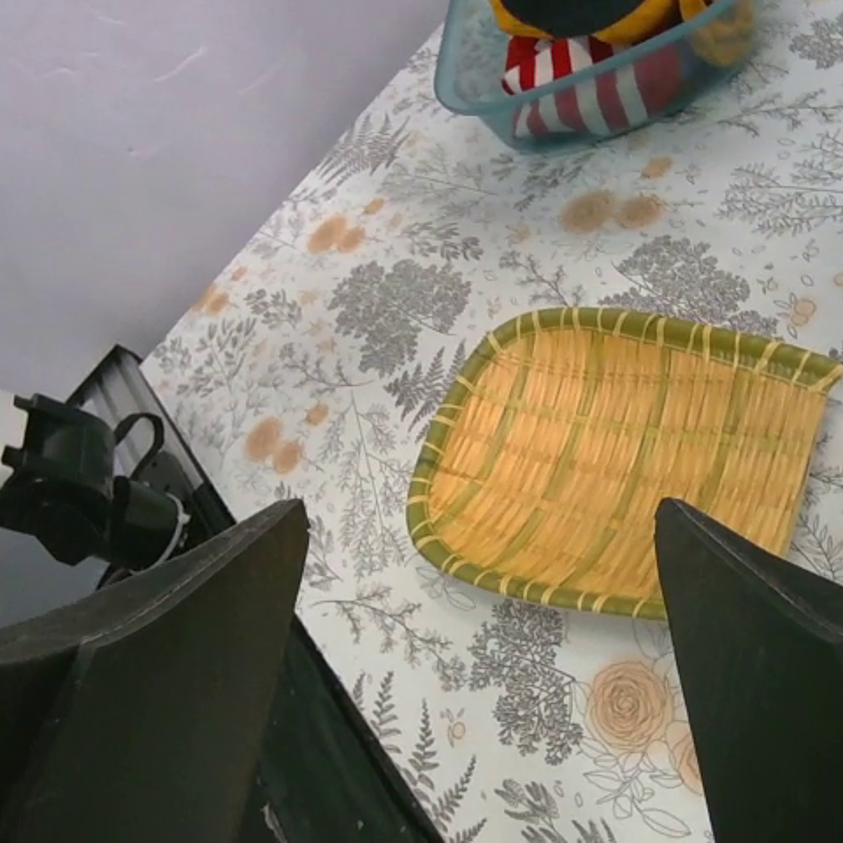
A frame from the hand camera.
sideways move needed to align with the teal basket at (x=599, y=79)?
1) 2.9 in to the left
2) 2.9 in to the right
2
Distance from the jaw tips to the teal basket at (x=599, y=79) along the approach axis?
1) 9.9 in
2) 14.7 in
2
